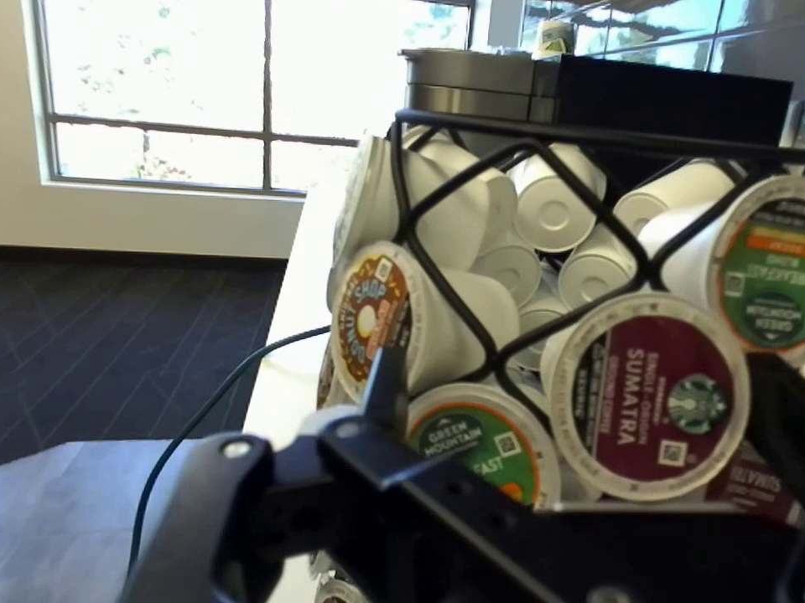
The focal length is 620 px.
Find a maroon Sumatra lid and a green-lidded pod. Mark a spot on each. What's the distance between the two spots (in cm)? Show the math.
Maroon Sumatra lid: pixel (650, 397), depth ≈ 14.5 cm
Green-lidded pod: pixel (464, 439), depth ≈ 16.4 cm
Difference in the image plane ≈ 4.6 cm
Depth difference = 16.4 − 14.5 = 1.9 cm
Straight-line distance = √(difference in the image plane² + depth difference²) = √(4.6² + 1.9²) = 5.0 cm
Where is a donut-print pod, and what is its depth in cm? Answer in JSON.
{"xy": [373, 314], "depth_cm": 18.1}
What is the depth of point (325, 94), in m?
3.728
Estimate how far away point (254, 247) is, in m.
3.875
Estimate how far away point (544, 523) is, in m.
0.082
